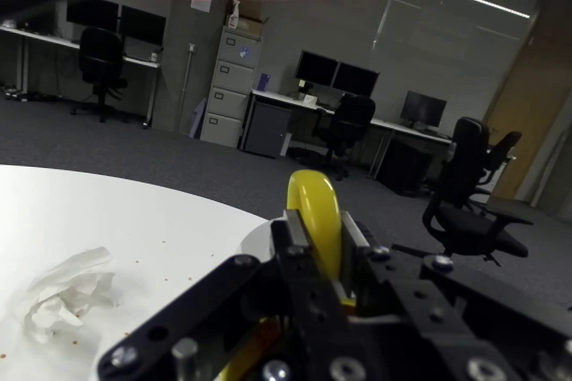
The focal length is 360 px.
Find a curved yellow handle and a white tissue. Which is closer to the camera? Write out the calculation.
Curved yellow handle: pixel (312, 199), depth ~ 15.7 cm
White tissue: pixel (72, 287), depth ~ 39.6 cm
Depths: 15.7 < 39.6
Answer: curved yellow handle
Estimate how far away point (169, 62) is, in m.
4.215
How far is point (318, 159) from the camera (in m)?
4.767
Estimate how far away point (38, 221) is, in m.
0.549
